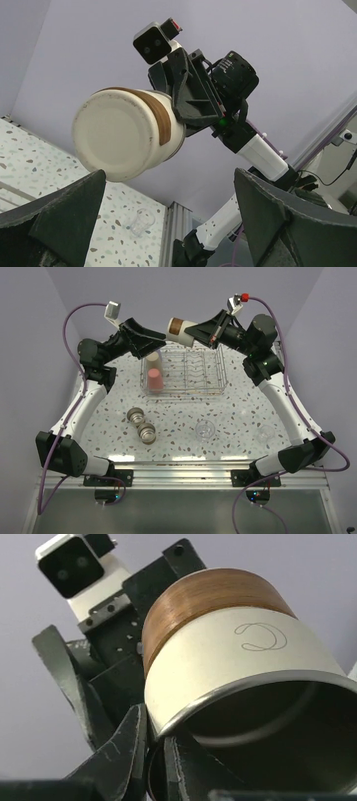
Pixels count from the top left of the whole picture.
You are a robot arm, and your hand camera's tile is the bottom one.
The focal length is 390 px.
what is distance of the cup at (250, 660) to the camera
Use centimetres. 11.2 cm.
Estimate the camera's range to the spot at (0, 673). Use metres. Around 0.746 m.
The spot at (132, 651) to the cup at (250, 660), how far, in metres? I get 0.201 m.
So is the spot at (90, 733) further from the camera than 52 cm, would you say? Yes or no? No
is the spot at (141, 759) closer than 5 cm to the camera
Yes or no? No
